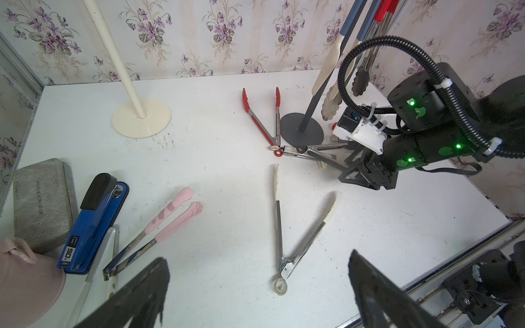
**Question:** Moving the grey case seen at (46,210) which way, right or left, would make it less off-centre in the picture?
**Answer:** Right.

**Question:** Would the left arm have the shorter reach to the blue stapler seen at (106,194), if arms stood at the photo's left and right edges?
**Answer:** Yes.

